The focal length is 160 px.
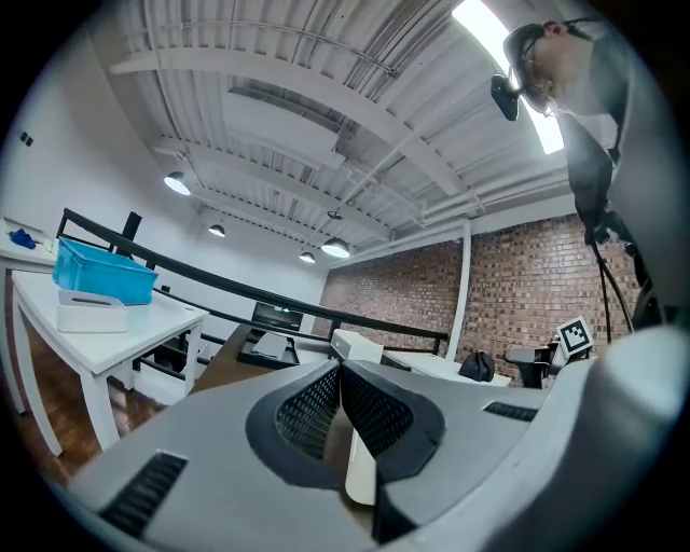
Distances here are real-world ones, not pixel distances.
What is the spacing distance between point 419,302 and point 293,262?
15.387ft

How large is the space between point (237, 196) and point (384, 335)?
506.1cm

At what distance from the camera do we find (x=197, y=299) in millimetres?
4193

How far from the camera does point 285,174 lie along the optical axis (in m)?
2.672

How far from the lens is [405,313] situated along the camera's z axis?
266.7cm

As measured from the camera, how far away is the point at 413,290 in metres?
2.672

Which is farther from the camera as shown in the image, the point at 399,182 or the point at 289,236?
the point at 289,236

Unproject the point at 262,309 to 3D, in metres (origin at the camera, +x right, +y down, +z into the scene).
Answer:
(-3.064, 1.369, 5.674)

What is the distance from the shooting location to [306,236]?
4701 millimetres

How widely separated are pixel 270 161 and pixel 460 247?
3416mm

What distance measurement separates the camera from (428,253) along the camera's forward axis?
101.89 inches

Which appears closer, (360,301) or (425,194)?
(425,194)

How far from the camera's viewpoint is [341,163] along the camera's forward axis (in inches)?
71.85

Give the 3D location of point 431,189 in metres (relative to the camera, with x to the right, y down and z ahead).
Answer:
(1.322, -1.277, 2.131)

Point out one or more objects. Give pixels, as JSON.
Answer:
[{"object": "cream box", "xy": [362, 475]}]

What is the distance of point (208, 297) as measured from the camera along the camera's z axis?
14.364 feet

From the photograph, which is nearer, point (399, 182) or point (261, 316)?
point (399, 182)

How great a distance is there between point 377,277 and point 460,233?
199.1cm
